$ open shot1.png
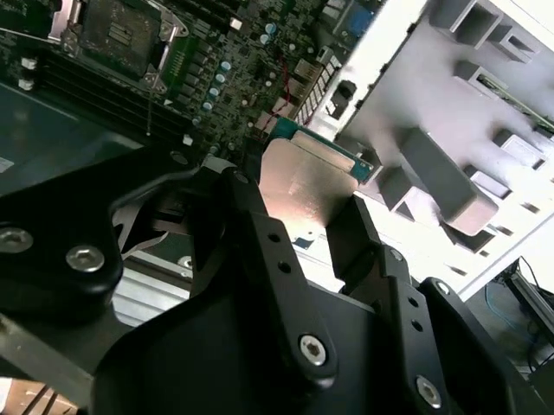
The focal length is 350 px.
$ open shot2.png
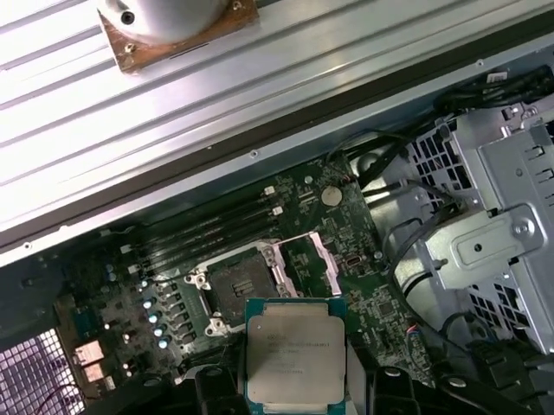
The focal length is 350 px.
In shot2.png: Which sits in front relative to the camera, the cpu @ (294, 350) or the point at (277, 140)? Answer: The cpu @ (294, 350)
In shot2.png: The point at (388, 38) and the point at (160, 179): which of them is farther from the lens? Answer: The point at (388, 38)
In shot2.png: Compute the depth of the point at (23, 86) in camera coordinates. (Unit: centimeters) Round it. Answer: ~37 cm
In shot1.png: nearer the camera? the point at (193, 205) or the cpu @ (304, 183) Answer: The point at (193, 205)
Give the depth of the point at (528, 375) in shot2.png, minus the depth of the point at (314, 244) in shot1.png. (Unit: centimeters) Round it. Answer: -18 cm
